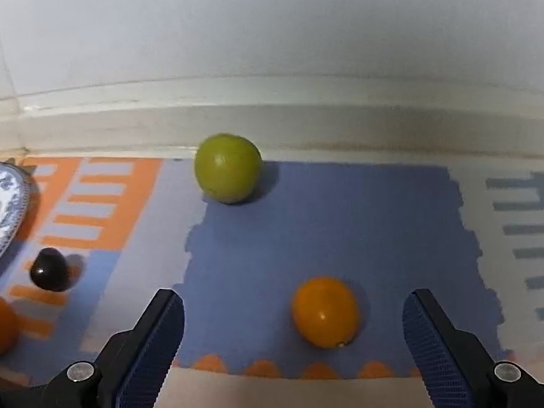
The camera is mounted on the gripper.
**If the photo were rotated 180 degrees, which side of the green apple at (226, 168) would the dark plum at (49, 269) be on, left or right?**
Right

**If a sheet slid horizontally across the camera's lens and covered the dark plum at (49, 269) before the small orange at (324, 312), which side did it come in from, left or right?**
Left

